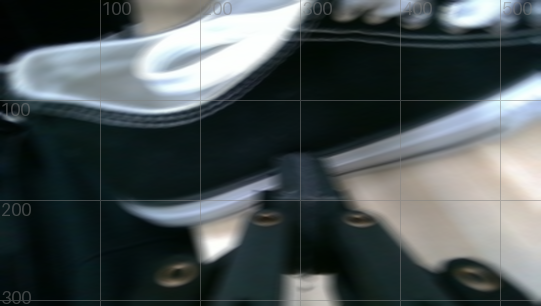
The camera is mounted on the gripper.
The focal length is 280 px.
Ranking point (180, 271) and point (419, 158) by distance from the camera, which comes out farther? point (419, 158)
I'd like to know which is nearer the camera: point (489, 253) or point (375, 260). point (375, 260)
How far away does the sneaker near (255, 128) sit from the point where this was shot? 123 mm
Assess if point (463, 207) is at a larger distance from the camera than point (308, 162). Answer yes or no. yes
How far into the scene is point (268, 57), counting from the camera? 106 mm
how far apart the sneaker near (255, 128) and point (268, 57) 31 mm
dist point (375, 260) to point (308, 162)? 49 mm
